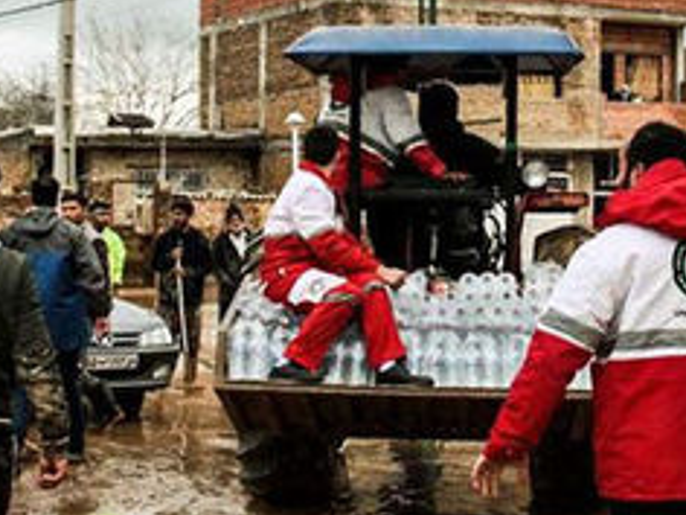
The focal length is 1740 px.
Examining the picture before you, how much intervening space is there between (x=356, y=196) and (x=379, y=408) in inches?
54.0

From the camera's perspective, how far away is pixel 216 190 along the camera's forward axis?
41.7 metres

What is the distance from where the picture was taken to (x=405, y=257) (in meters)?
9.98

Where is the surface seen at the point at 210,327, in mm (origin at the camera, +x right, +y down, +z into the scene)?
(-2073, 1094, 27206)

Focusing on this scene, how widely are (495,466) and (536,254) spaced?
18.6 feet

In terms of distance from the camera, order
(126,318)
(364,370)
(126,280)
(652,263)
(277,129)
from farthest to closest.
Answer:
1. (277,129)
2. (126,280)
3. (126,318)
4. (364,370)
5. (652,263)

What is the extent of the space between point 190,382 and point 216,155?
79.7ft

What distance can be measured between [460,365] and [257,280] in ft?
4.22

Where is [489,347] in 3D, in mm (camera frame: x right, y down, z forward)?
(746, 458, 8834)

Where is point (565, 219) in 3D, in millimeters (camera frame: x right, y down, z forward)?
(1538, -260, 12076)

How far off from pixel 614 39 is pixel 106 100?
2628 centimetres

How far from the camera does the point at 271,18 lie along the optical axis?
4353cm

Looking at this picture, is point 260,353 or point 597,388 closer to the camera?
point 597,388

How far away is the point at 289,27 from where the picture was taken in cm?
4277

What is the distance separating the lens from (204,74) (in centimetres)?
4712

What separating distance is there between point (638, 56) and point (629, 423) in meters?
39.7

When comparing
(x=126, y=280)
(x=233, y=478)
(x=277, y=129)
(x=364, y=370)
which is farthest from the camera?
(x=277, y=129)

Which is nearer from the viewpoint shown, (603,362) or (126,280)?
(603,362)

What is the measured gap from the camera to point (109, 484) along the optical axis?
1150cm

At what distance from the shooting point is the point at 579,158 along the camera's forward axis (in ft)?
137

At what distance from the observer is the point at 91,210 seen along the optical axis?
54.4ft

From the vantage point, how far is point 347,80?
981 centimetres

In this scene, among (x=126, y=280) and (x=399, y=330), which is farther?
(x=126, y=280)
